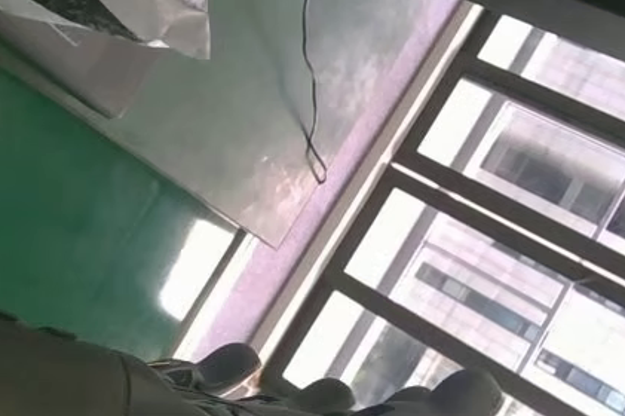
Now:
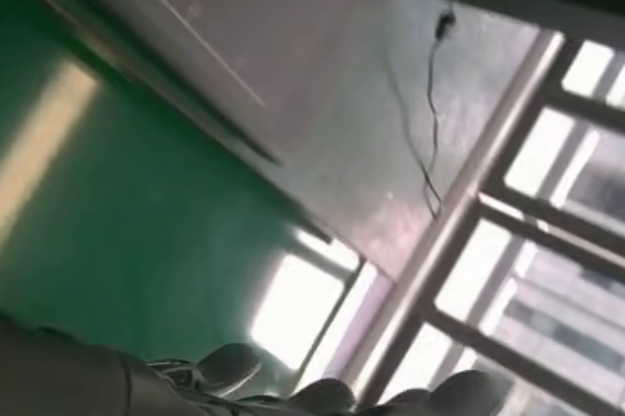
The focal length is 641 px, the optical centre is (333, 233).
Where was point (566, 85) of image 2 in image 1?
[483, 57]
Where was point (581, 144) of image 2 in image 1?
[496, 117]
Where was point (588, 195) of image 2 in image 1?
[502, 167]
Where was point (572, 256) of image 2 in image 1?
[482, 226]
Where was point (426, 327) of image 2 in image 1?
[336, 294]
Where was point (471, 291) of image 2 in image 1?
[383, 259]
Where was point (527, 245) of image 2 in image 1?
[440, 215]
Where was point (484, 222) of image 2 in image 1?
[398, 190]
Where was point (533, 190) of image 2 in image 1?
[447, 161]
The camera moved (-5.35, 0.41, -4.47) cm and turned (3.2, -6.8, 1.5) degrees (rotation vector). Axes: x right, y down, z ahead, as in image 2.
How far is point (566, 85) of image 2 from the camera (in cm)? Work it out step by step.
Same point in image 1: (483, 57)
Lens distortion: small
Corrected for the turn = (483, 57) rotated by (-3.2, 6.8, -1.5) degrees = (559, 85)
Shift in x = 559 - 566 = -7 px, too small to triangulate
Estimated depth ≈ 354.2 cm
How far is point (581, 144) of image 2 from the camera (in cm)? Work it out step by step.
Same point in image 1: (496, 117)
Lens distortion: small
Corrected for the turn = (496, 117) rotated by (-3.2, 6.8, -1.5) degrees = (575, 145)
Shift in x = 575 - 581 = -6 px, too small to triangulate
Estimated depth ≈ 342.7 cm
